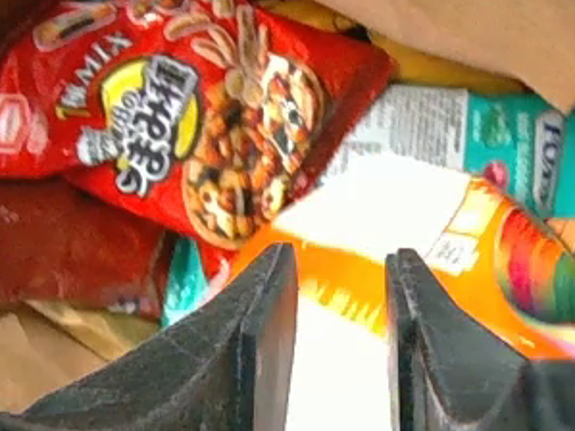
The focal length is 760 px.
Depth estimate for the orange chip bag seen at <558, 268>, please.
It's 21.7 centimetres away.
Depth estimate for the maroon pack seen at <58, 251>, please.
It's 27.4 centimetres away.
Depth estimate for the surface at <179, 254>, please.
It's 30.3 centimetres away.
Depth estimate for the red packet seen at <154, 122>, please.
It's 25.8 centimetres away.
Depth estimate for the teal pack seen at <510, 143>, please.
It's 28.5 centimetres away.
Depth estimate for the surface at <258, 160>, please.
It's 26.8 centimetres away.
